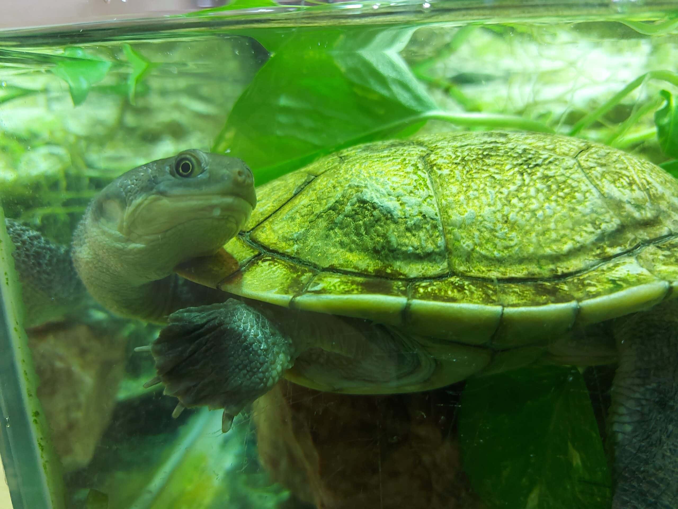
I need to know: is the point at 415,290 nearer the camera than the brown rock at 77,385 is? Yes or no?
Yes.
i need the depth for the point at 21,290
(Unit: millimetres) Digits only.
219
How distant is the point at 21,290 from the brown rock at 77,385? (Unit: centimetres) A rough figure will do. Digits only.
5
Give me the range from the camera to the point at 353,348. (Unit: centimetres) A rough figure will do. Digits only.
20
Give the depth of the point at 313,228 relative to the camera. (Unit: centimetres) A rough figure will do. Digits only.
19
